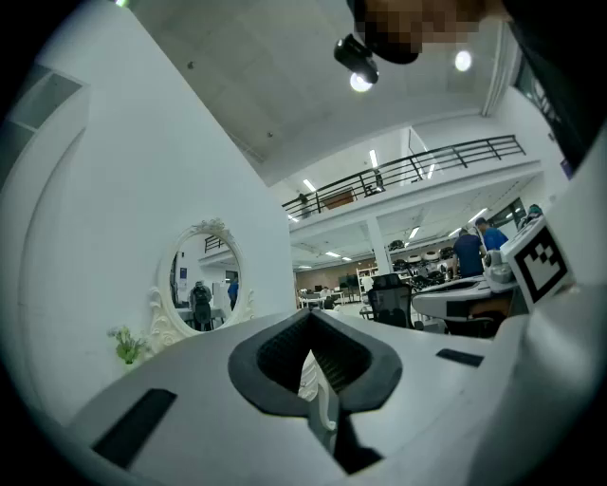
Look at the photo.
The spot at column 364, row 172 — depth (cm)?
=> 344.9
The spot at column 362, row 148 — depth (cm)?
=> 415.0
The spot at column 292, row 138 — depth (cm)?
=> 417.3
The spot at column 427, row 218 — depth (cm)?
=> 344.3
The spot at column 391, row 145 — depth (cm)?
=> 392.5
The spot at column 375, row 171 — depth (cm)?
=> 343.2
